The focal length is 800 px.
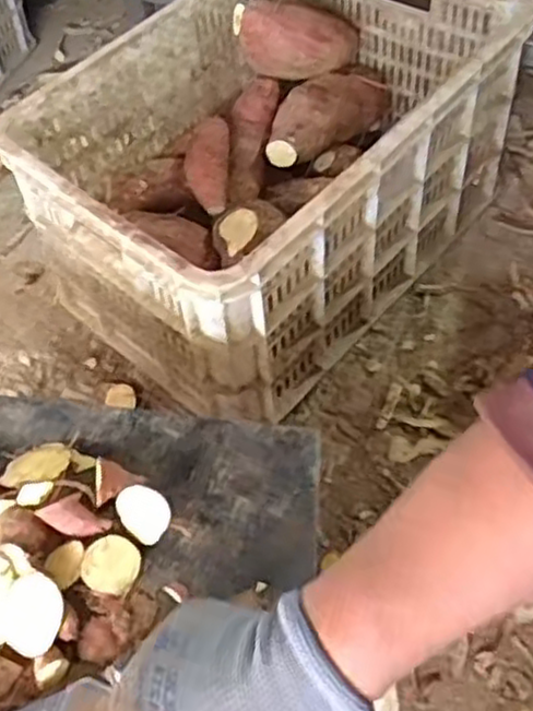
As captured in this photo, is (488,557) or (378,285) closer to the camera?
(488,557)

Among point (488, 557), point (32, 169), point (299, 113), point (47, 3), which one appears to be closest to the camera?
point (488, 557)

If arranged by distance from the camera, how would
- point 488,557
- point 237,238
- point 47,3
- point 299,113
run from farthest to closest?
point 47,3 > point 299,113 > point 237,238 > point 488,557

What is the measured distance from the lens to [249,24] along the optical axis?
94.2 cm

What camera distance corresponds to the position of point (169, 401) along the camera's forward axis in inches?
35.98

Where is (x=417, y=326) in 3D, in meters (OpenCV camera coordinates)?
(0.176, -0.037, 0.962)

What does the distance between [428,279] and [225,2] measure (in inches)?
16.72

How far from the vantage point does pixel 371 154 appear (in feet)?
2.392

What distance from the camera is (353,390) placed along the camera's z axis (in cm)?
91.5

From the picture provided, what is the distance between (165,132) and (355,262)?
0.329 m

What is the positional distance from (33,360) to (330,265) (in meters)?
0.399

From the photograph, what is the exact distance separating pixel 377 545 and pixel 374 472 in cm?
52.6

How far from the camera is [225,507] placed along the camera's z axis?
0.589m

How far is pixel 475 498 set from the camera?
0.355 metres

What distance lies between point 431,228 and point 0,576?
66.7 centimetres

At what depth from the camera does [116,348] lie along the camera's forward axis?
3.174 feet

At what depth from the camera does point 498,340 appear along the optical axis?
0.939 metres

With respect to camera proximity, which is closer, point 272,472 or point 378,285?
point 272,472

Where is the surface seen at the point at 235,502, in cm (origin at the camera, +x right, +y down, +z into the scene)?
(-2.4, 10.4, 59.0)

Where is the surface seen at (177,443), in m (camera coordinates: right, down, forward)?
(-0.068, 0.066, 0.612)

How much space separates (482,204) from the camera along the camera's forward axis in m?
1.048

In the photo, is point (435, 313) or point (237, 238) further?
point (435, 313)

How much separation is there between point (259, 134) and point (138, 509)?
58.2cm
